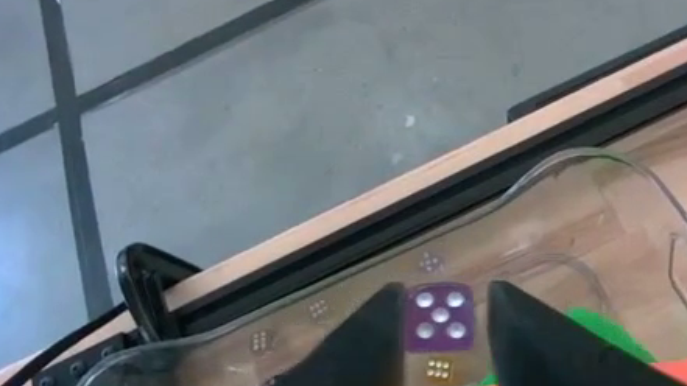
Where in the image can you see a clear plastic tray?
[679,263]

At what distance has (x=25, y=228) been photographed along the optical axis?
1.533m

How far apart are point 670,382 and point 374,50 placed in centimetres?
141.7

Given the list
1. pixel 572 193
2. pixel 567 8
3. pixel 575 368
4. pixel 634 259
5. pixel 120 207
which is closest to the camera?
pixel 575 368

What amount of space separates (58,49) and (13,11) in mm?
317

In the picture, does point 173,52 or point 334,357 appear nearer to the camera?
point 334,357

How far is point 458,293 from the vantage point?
0.102 meters

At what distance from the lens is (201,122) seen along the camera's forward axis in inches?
58.60

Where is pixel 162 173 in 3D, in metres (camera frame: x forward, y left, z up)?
(1.461, 0.491, 0.052)

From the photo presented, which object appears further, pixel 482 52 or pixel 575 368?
pixel 482 52

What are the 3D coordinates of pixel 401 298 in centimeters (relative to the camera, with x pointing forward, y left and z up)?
(9.5, -1.1, -2.0)

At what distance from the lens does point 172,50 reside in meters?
1.629

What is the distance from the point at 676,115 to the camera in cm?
28.5

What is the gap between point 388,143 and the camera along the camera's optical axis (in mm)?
1293

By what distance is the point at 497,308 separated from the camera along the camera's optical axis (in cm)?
9.2

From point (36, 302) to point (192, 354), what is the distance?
1.335 metres

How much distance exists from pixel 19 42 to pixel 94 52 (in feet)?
1.082

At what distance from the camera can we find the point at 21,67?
1806 mm
